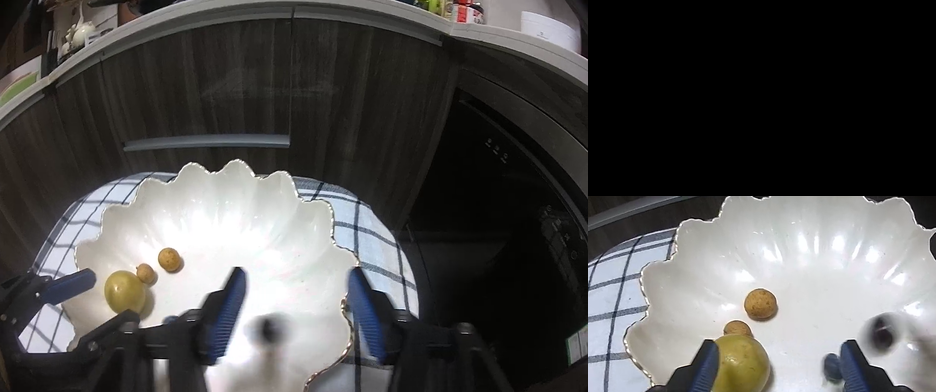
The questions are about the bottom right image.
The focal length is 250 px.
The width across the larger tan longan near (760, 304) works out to 2.9 cm.
